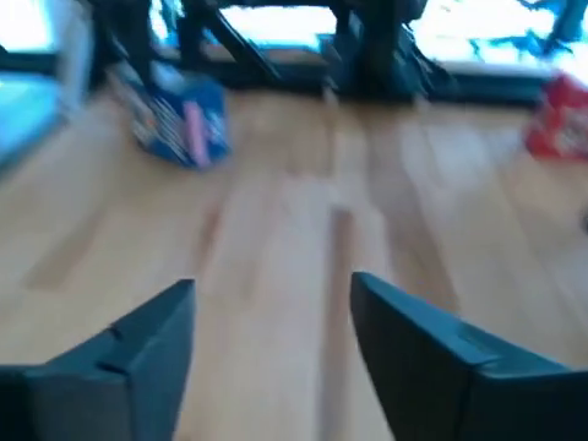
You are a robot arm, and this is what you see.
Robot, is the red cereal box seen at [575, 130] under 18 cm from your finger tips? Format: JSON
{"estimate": false}

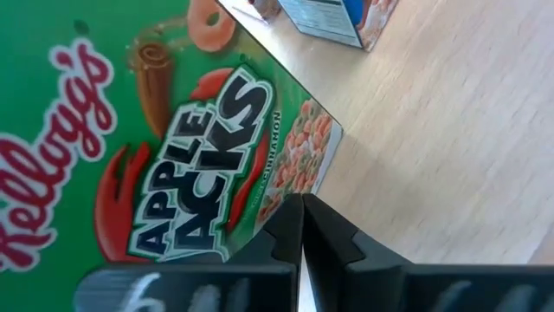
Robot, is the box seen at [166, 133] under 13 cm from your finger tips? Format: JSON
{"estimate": true}

